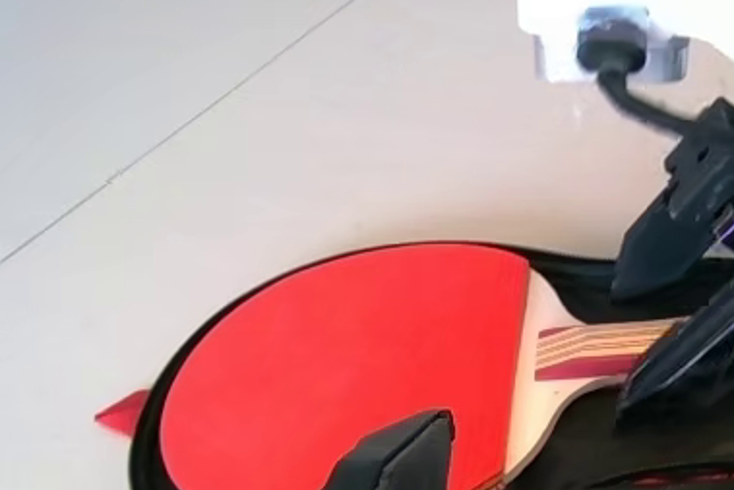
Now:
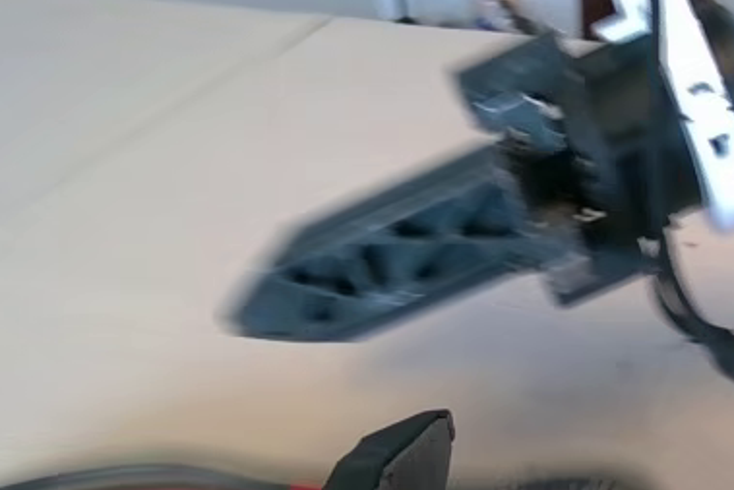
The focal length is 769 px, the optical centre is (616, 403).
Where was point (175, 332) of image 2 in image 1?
[426, 153]
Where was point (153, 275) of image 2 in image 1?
[400, 111]
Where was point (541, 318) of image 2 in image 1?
hidden
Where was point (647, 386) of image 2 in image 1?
out of view
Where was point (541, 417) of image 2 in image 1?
hidden
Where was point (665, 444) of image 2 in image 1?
out of view
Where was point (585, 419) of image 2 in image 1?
out of view
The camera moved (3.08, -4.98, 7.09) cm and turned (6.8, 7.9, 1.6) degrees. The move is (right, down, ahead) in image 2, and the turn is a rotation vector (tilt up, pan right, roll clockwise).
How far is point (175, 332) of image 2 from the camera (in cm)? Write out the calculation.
Same point in image 1: (426, 153)
Lens distortion: small
With the camera's turn undone = (426, 153) rotated by (-6.8, -7.9, -1.6) degrees = (311, 249)
Disparity in x = 311 - 175 = 136 px
Pixels from centre = 311 - 616 = -305 px
Depth = (focal length * move right - pixels from centre * move ahead) / disparity = (769 * 3.08 - (-305) * 7.09) / 136 = (2368.52 - (-2162.45)) / 136 = 4530.97 / 136 = 33.3 cm
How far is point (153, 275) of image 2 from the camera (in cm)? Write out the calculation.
Same point in image 1: (400, 111)
Lens distortion: small
With the camera's turn undone = (400, 111) rotated by (-6.8, -7.9, -1.6) degrees = (284, 207)
Disparity in x = 284 - 153 = 131 px
Pixels from centre = 284 - 616 = -332 px
Depth = (focal length * move right - pixels from centre * move ahead) / disparity = (769 * 3.08 - (-332) * 7.09) / 131 = (2368.52 - (-2353.88)) / 131 = 4722.4 / 131 = 36.0 cm
